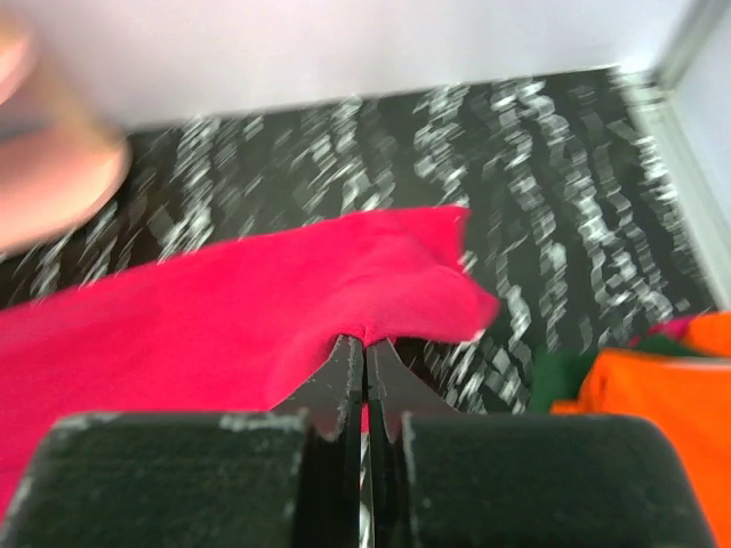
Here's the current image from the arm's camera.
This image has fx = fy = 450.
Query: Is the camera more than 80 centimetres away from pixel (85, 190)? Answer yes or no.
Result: No
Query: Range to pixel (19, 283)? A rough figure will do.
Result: Around 56 centimetres
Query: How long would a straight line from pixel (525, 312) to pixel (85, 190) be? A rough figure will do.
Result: Around 57 centimetres
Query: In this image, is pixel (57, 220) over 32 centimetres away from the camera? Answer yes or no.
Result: Yes
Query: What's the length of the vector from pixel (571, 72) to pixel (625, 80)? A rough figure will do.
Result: Around 7 centimetres
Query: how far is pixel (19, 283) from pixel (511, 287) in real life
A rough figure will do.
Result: Around 60 centimetres
